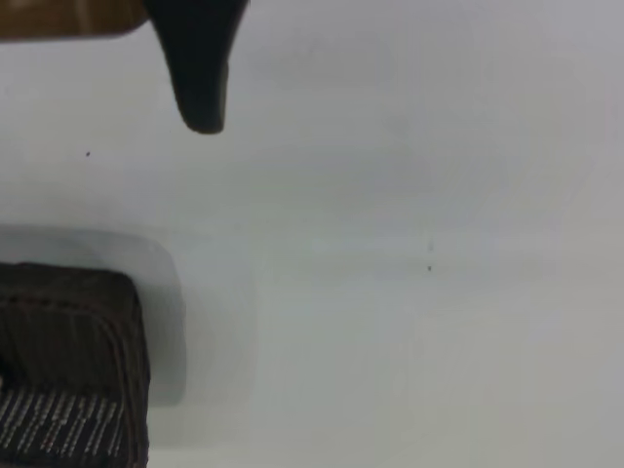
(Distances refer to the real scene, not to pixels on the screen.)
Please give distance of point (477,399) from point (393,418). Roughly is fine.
64mm.
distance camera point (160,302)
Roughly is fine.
405mm.
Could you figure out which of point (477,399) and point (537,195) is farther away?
Point (477,399).
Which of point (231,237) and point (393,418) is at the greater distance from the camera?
Point (393,418).
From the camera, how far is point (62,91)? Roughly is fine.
325mm.
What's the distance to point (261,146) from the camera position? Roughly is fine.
332mm.
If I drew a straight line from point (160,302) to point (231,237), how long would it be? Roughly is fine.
78mm.
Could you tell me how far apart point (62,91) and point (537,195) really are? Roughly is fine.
265mm.
